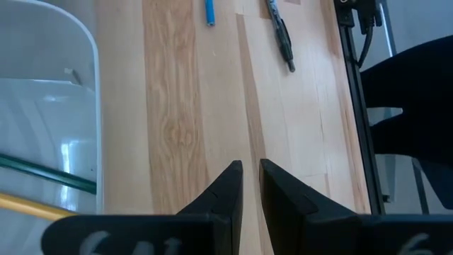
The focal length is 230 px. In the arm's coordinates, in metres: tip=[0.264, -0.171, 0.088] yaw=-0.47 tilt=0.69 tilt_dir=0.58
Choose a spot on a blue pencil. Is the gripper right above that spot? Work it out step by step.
Blue pencil: pixel (213, 18)
Going straight down, the gripper lands at: (198, 176)
Error right in the picture: about 0.006 m
Error up in the picture: about 0.149 m
Picture right, in the arm's axes = (cos(yaw), sin(yaw)) = (cos(-0.47), sin(-0.47)) = (0.892, -0.453)
Picture up, in the arm's axes = (-sin(yaw), cos(yaw)) = (0.453, 0.892)
Move = error right * picture right + error up * picture up = 0.006 * (0.892, -0.453) + 0.149 * (0.453, 0.892) = (0.073, 0.130) m
New position = tip + move = (0.264, -0.171) + (0.073, 0.130) = (0.337, -0.041) m
Distance to move = sqrt(0.073^2 + 0.130^2) = 0.149 m
Lined up (within 0.02 m)? 0.149 >= 0.02, so no
